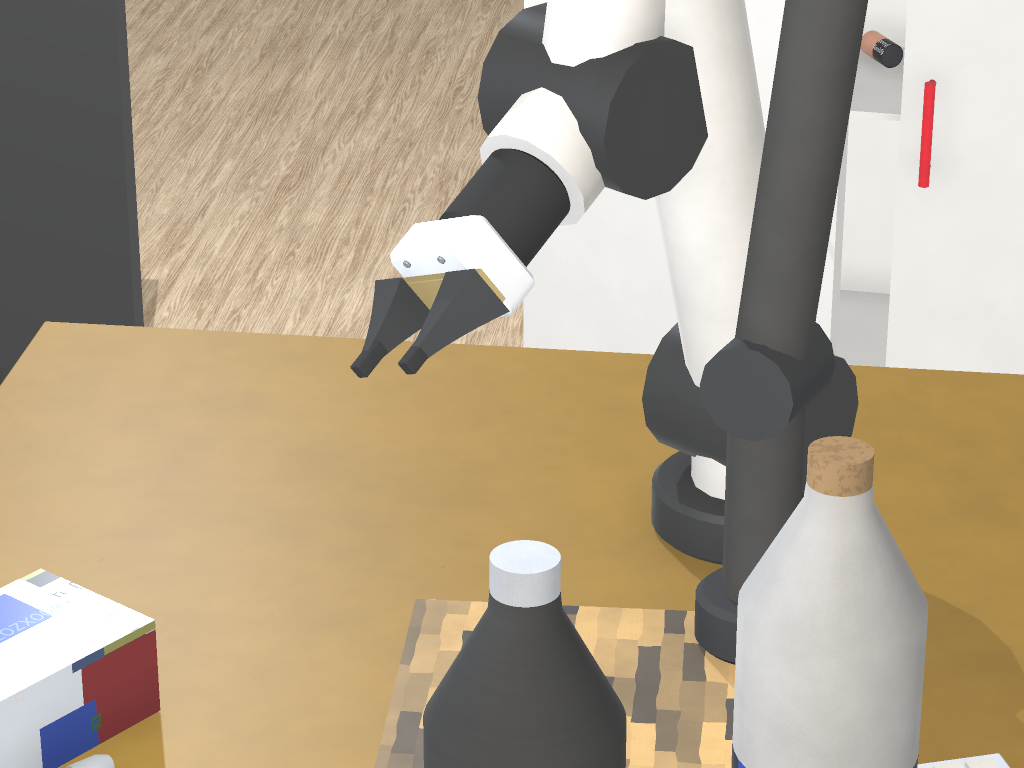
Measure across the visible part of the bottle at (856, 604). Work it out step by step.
True size: about 8.6 cm
Opposite edges: (738, 600), (927, 607)
Size in the image = sqrt((927 - 738)^2 + (607 - 600)^2) = 189 px
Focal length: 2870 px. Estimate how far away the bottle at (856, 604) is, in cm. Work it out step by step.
Distance from the camera = focal length * true size / size in the image = 2870 * 8.6 / 189 = 130.6 cm
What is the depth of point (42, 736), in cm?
161.3
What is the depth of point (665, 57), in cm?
165.6
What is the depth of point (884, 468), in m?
1.98
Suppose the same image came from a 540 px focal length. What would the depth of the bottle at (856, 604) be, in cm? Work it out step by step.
Distance from the camera = focal length * true size / size in the image = 540 * 8.6 / 189 = 24.6 cm
